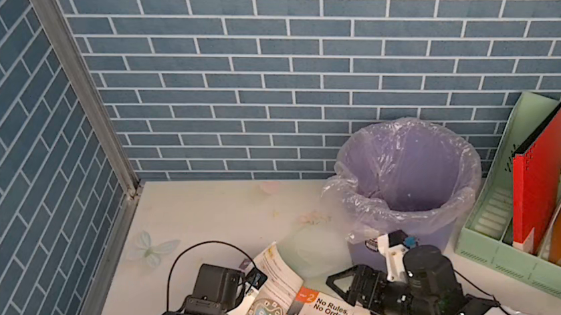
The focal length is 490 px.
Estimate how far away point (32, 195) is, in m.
0.876
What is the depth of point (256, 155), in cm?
120.4
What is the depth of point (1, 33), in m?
0.809
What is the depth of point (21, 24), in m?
0.861
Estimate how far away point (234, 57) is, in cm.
100.7
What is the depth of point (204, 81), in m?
1.047
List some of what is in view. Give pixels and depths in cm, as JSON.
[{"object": "red folder", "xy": [539, 169], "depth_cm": 90.8}, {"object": "clear plastic bin liner", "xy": [394, 175], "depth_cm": 102.3}]
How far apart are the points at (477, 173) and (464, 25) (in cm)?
30.5
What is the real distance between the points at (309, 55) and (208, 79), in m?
0.226
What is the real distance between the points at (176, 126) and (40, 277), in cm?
43.4
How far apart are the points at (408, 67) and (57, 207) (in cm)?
75.3
